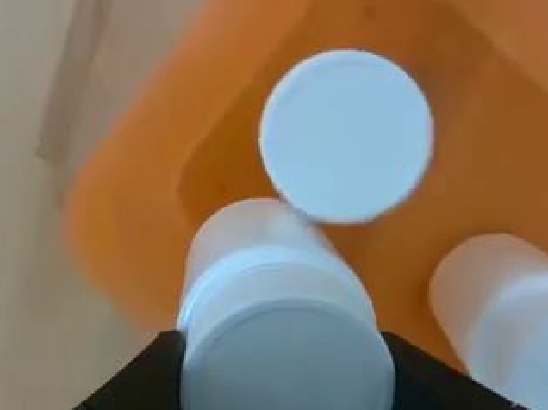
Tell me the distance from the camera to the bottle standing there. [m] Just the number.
0.117
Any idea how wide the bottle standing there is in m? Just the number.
0.035
